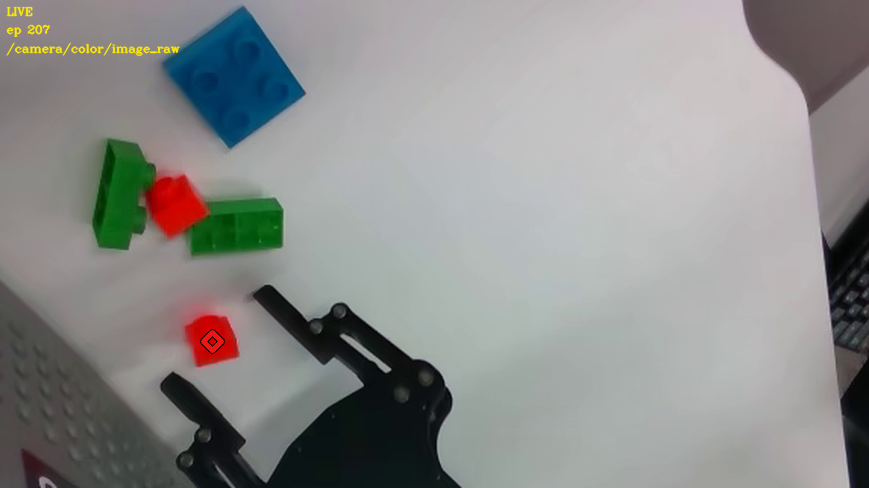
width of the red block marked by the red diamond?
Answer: 0.6 inches
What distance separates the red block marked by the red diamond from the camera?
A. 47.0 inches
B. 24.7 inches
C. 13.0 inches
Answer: C
